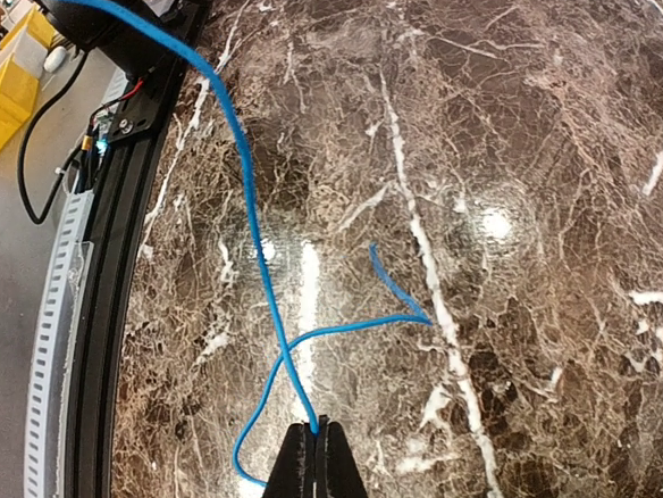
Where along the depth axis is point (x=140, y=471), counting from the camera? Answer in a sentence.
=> Point (x=140, y=471) lies at roughly 7.8 in from the camera.
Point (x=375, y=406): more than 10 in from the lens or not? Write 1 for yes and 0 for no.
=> 0
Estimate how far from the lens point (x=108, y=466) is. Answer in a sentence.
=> The estimated depth of point (x=108, y=466) from the camera is 8.1 in.
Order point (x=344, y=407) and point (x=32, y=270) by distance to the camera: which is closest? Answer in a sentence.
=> Checking point (x=344, y=407) against point (x=32, y=270), the one with less depth is point (x=344, y=407).
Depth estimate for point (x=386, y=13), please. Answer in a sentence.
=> Seen from the camera, point (x=386, y=13) lies at a depth of 10.1 in.
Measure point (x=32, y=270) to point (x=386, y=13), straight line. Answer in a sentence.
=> Point (x=386, y=13) lies at a distance from point (x=32, y=270) of about 15.7 in.
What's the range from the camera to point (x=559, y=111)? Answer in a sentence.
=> In this image, the depth of point (x=559, y=111) is roughly 7.2 in.
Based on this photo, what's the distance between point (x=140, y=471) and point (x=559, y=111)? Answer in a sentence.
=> The actual distance between point (x=140, y=471) and point (x=559, y=111) is close to 12.9 in.
